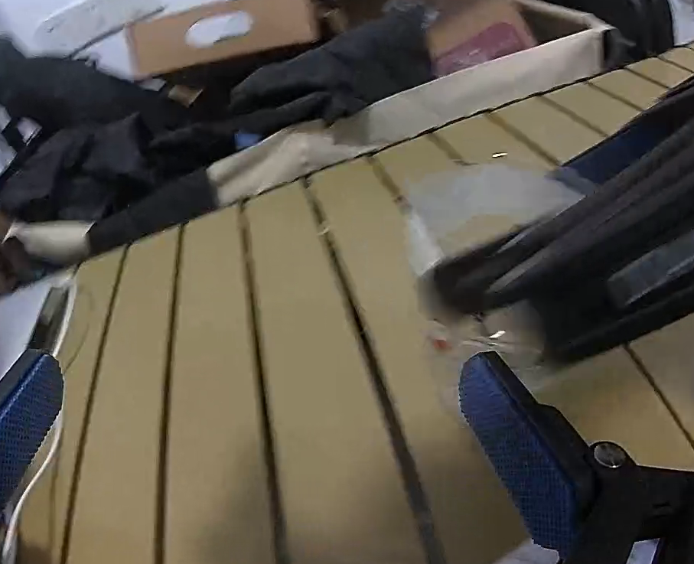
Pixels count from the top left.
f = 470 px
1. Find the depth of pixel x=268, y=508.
~18.9 cm
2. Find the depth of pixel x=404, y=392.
~21.8 cm
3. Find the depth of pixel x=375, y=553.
~16.4 cm
